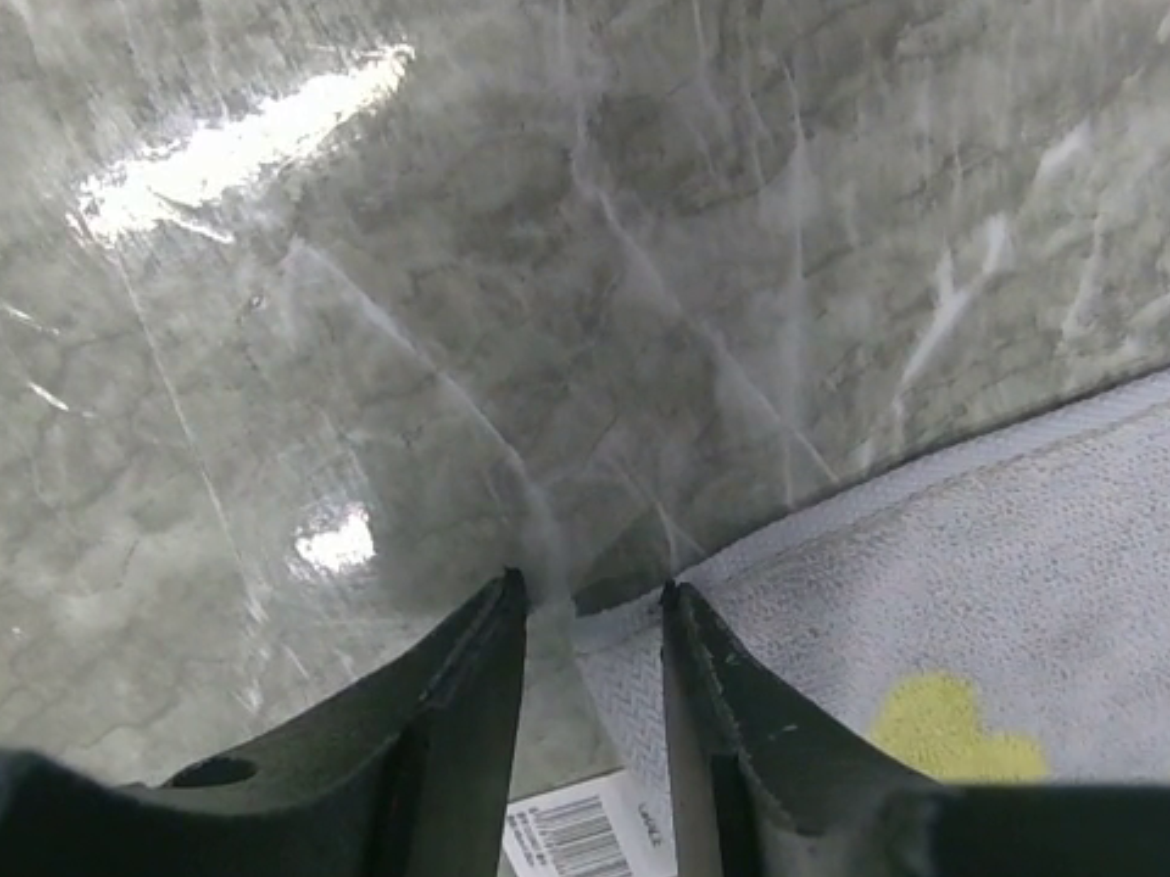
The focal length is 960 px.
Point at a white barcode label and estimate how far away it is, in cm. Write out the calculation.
Position in the image: (586, 841)
Edges: (513, 864), (653, 822)
Span in the image = √((653 − 513)² + (864 − 822)²) = 146 px
Real span ≈ 2.8 cm
Depth = focal length × real span / span in the image = 960 × 2.8 / 146 = 18.4 cm
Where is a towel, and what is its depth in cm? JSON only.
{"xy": [1149, 581], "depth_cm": 16.6}
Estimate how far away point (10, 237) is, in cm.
12.1
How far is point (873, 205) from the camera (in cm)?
13.2
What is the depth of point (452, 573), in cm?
15.0
